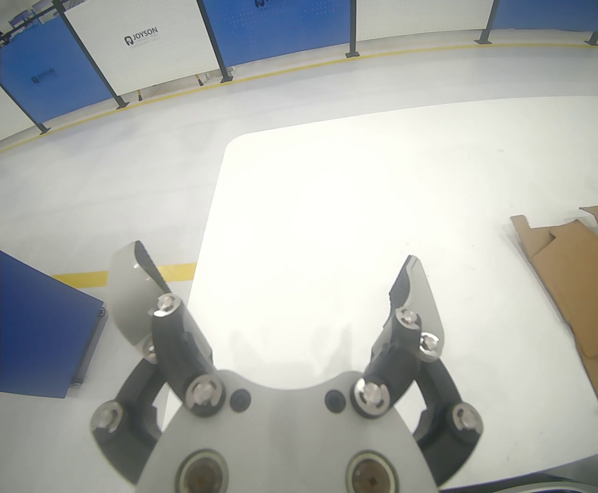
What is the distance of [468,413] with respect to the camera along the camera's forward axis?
0.065m

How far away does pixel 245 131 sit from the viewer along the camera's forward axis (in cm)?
193.5

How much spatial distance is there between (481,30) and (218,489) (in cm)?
381.0

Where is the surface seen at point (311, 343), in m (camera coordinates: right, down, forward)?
(0.024, 0.109, 0.252)

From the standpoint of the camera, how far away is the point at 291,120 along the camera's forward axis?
1909 mm

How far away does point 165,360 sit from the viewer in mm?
73

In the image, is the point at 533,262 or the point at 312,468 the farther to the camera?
the point at 533,262

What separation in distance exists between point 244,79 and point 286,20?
0.777 meters

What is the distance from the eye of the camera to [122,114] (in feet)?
9.356

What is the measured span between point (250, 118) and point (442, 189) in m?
2.129

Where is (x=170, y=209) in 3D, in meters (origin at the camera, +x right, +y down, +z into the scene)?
(-0.809, -0.250, 1.489)

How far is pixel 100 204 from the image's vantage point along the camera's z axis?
1.701m

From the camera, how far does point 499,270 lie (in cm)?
26.0

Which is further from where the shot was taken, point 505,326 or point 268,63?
point 268,63

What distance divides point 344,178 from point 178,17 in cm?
334.8

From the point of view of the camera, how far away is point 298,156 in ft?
1.491

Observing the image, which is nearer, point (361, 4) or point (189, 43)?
point (361, 4)

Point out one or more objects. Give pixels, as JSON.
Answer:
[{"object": "carton", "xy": [564, 262]}]
